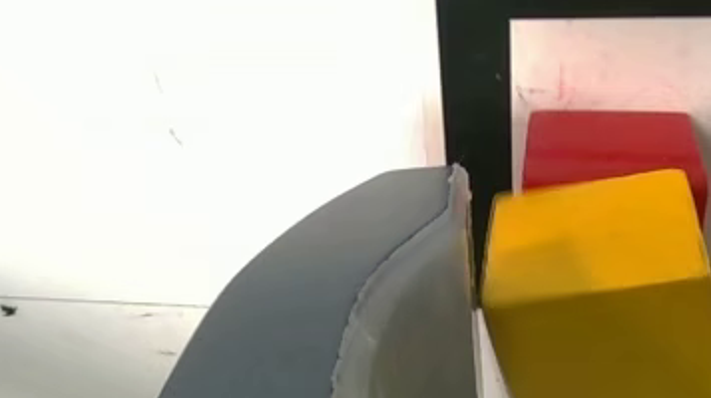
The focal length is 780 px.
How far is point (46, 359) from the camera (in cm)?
27.4
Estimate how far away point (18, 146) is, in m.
0.23
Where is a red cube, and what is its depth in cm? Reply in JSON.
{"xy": [572, 146], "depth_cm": 18.3}
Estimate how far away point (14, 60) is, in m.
0.21
